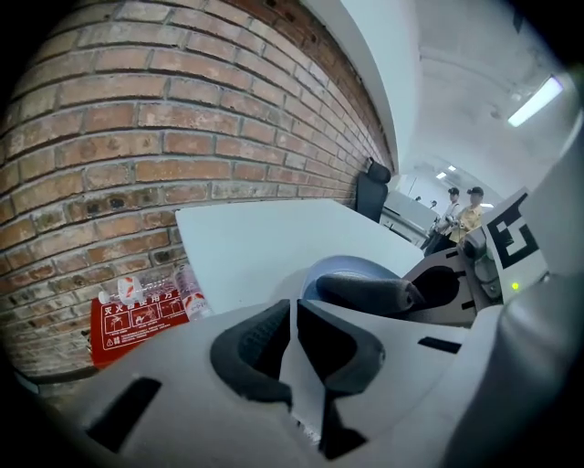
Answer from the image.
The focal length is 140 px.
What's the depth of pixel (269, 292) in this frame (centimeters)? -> 18.9 centimetres
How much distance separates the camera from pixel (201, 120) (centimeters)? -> 22.5 centimetres
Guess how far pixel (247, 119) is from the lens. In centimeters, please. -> 29.7 centimetres
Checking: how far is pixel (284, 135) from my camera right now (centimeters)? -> 40.2 centimetres
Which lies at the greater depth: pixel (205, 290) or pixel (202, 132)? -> pixel (202, 132)
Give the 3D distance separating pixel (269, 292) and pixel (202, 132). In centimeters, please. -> 36.6 centimetres
